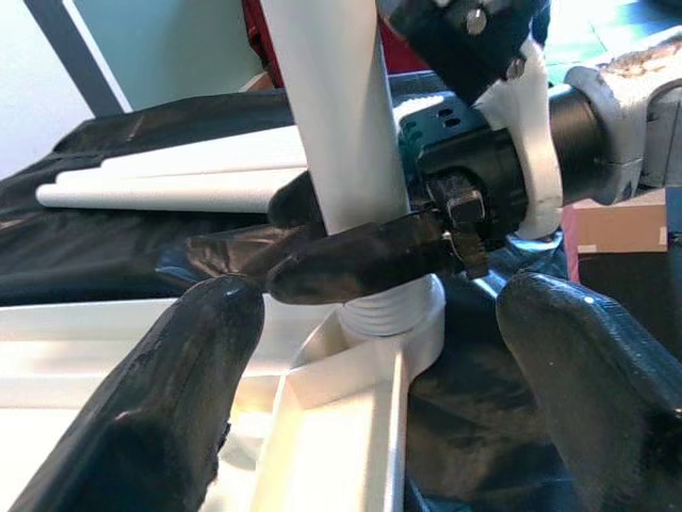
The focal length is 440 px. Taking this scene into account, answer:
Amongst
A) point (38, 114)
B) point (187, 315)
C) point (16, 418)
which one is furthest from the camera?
point (38, 114)

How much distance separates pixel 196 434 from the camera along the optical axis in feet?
0.221

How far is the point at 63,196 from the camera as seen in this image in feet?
1.229

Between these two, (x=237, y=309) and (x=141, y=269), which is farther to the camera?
(x=141, y=269)

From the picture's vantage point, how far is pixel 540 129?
0.149 metres

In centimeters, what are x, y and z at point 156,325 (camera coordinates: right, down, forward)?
(-3.3, 1.2, 7.4)

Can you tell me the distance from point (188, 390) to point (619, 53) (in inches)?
7.47

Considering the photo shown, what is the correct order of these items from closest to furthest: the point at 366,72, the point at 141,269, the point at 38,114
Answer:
the point at 366,72, the point at 141,269, the point at 38,114

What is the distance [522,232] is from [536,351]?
0.301 ft

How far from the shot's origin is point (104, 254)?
12.17 inches

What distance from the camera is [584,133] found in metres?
0.163

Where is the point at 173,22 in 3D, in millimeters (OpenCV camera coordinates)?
(-343, -459, 847)

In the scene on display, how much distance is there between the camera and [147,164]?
1.244ft

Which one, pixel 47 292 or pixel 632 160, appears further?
pixel 47 292

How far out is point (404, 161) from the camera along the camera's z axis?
0.181 meters

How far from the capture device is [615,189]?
6.73 inches

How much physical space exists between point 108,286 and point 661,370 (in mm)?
286

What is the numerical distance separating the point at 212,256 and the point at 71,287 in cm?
9.4

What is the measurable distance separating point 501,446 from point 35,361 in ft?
0.791

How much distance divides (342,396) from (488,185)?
106mm

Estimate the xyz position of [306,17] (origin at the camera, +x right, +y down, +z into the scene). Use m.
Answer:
(-0.013, -0.076, 0.137)

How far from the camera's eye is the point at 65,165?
472 millimetres

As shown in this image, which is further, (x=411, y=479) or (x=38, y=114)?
(x=38, y=114)
